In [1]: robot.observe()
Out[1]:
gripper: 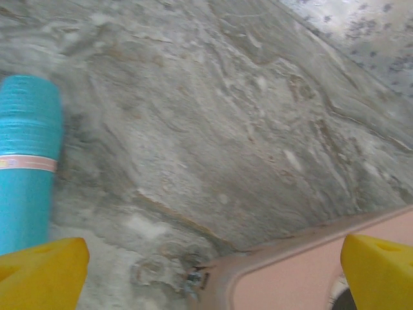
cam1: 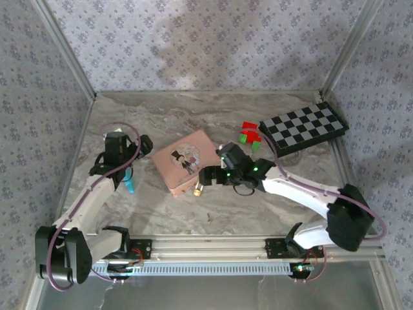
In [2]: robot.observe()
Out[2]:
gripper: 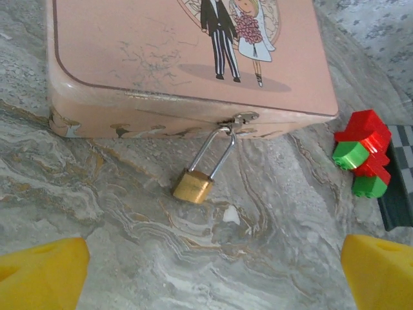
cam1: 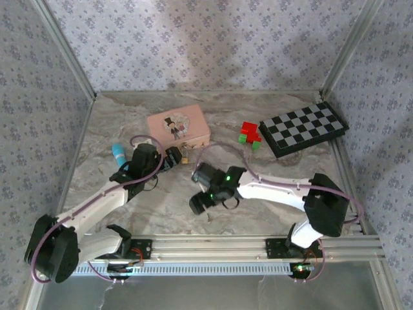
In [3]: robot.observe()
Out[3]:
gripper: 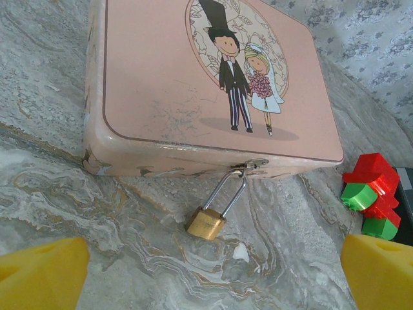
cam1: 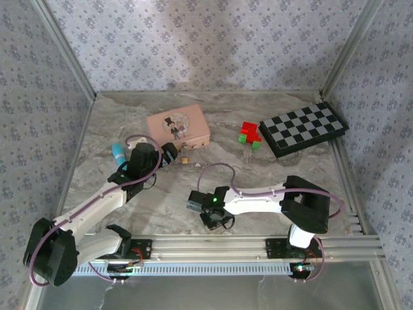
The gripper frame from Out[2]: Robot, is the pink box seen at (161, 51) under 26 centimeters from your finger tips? Yes.
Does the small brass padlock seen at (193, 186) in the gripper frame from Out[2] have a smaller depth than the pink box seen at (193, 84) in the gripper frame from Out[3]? No.
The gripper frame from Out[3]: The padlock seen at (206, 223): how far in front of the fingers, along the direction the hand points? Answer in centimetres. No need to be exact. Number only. 11
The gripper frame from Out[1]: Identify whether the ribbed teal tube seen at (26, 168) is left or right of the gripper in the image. left
